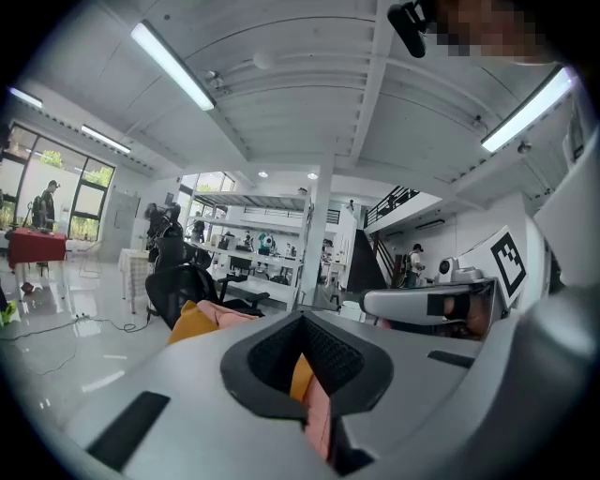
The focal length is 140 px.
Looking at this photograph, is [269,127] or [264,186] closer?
[269,127]

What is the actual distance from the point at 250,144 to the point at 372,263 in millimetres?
4998

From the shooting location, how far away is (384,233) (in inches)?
226.75

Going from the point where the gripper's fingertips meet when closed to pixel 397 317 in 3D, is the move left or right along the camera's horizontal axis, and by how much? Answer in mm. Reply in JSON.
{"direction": "right", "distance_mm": 82}

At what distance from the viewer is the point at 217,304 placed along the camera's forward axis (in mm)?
952

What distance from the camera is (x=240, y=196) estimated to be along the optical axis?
1.922 meters

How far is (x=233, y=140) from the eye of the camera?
6.072 ft

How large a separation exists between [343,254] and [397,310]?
427.0 centimetres

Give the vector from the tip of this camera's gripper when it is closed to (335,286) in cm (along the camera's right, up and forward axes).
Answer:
(110.4, -136.9, 412.2)

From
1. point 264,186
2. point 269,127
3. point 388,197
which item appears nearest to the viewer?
point 269,127

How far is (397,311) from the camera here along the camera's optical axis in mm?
107

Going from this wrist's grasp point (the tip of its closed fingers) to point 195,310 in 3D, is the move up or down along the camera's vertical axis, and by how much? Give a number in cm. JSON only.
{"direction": "down", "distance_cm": 17.7}

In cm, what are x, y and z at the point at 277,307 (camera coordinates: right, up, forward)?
(-38.0, -112.8, 226.9)

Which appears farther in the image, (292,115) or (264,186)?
(264,186)

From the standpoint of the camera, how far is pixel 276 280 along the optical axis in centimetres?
231.6

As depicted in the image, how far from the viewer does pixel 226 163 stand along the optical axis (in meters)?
2.548

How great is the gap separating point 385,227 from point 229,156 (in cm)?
530.2

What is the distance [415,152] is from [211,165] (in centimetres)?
382.2

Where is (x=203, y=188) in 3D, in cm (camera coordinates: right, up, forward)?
(-434.2, 237.0, 553.5)

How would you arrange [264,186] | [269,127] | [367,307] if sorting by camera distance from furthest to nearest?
1. [264,186]
2. [269,127]
3. [367,307]

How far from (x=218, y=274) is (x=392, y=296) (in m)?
2.413

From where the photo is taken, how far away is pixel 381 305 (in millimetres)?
119

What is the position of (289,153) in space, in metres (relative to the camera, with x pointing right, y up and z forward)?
(-0.179, 1.543, 2.258)

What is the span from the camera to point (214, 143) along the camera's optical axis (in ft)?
6.824

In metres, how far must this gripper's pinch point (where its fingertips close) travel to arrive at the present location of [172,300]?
0.883

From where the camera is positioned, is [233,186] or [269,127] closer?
[269,127]

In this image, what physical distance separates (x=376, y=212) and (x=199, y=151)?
6.947 m
